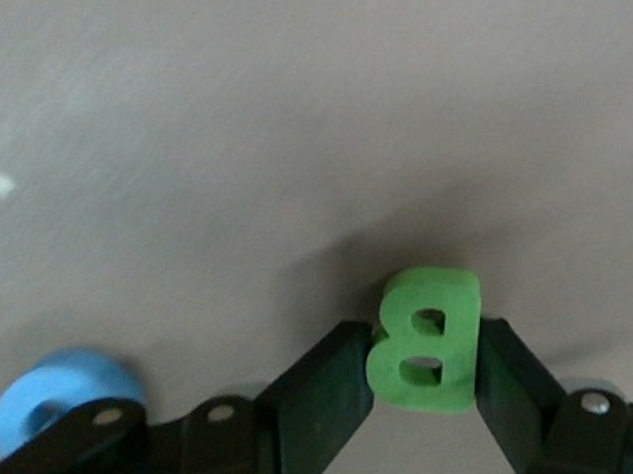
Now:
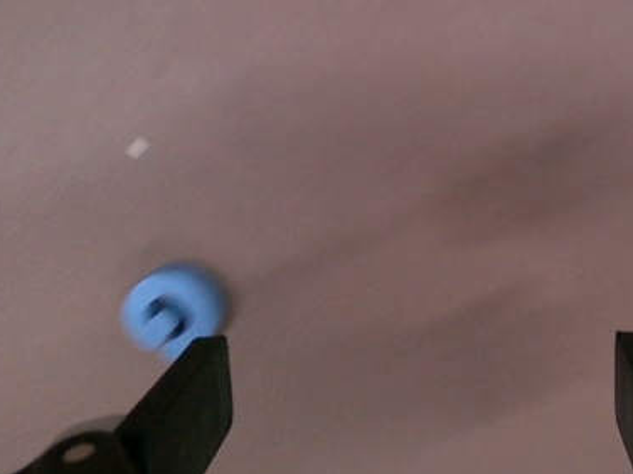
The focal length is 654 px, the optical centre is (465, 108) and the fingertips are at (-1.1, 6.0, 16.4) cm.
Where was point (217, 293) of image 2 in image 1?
[129, 388]
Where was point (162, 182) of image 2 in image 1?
[41, 233]
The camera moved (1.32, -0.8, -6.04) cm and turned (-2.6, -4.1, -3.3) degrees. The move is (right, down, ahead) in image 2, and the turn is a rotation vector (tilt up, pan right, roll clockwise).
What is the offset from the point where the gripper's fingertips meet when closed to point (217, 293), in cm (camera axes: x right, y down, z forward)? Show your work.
Same point in image 1: (129, 388)
Lens distortion: small
Without the rotation = (129, 388) rotated by (2.6, 4.1, 3.3) degrees = (177, 328)
Shift in x = 177 − 217 = -40 px
Pixels from centre = 177 − 465 = -288 px
Depth = (focal length × move right − pixels from centre × move ahead) ÷ shift = (654 × 1.32 − (-288) × (-6.04)) ÷ (-40) = (863.28 − 1739.52) ÷ (-40) = -876.24 ÷ (-40) = 21.9 cm
Right of the camera = (x − centre x) × depth ÷ focal length = (217 − 465) × 21.9 ÷ 654 = -8.3 cm
Down from the camera = (y − centre y) × depth ÷ focal length = (293 − 108) × 21.9 ÷ 654 = 6.2 cm
Offset = (right, down, depth) − fingertips = (-8.3, 6.2, 21.9) − (-1.1, 6.0, 16.4) = (-7.2, 0.2, 5.5) cm
Would closing now pinch that exact spot? no
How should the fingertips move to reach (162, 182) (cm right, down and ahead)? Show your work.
Same point in image 1: (41, 233)
Lens distortion: small
Without the rotation = (41, 233) rotated by (2.6, 4.1, 3.3) degrees = (102, 176)
Shift in x = 102 − 162 = -60 px
Pixels from centre = 102 − 465 = -363 px
Depth = (focal length × move right − pixels from centre × move ahead) ÷ shift = (654 × 1.32 − (-363) × (-6.04)) ÷ (-60) = (863.28 − 2192.52) ÷ (-60) = -1329.24 ÷ (-60) = 22.2 cm
Right of the camera = (x − centre x) × depth ÷ focal length = (162 − 465) × 22.2 ÷ 654 = -10.3 cm
Down from the camera = (y − centre y) × depth ÷ focal length = (182 − 108) × 22.2 ÷ 654 = 2.5 cm
Offset = (right, down, depth) − fingertips = (-10.3, 2.5, 22.2) − (-1.1, 6.0, 16.4) = (-9.2, -3.5, 5.8) cm
Would closing now pinch that exact spot? no
